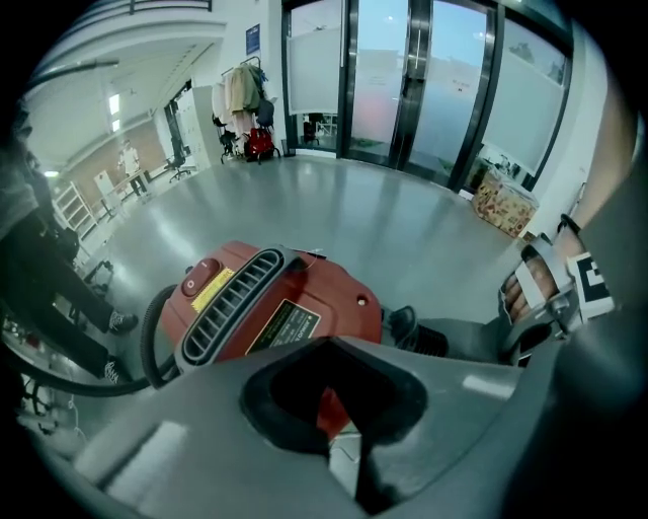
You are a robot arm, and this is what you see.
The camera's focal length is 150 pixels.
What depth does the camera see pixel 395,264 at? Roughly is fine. 701 mm
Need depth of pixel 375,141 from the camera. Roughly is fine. 1570 mm
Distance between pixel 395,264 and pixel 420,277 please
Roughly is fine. 136 mm
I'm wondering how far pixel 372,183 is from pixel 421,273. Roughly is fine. 1026 mm
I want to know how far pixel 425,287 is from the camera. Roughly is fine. 616 mm
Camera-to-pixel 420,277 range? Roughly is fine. 651 mm
